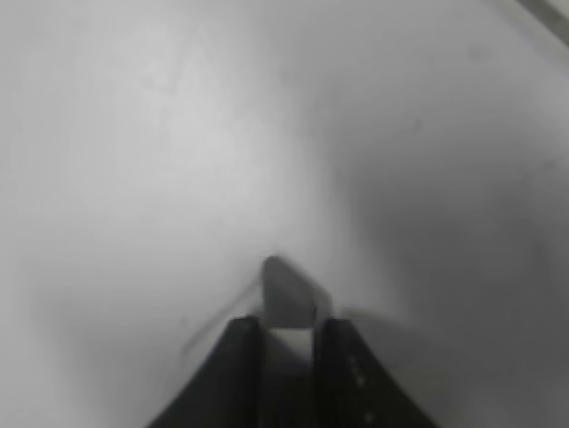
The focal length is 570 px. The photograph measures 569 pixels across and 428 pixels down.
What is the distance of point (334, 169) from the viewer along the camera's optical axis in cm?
12.1

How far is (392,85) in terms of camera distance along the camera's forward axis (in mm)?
118

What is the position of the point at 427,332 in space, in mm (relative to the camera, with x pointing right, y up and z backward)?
(31, -26, -124)

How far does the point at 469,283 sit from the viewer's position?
122 millimetres

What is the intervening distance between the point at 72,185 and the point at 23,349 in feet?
0.134

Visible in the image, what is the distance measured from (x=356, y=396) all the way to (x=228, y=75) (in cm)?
7.0

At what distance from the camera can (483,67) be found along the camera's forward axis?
116 millimetres

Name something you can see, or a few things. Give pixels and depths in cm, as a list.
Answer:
- held eraser (289, 290): 12.2 cm

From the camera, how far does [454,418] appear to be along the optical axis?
0.414ft

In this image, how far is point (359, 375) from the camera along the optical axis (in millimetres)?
93

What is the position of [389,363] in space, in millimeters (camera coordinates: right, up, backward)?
(23, -33, -126)

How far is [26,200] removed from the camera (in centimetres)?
12.8

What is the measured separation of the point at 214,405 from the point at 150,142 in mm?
62

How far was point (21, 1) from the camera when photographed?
0.122 meters

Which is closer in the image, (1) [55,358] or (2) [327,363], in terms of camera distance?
(2) [327,363]

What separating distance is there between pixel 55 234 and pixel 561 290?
110 mm
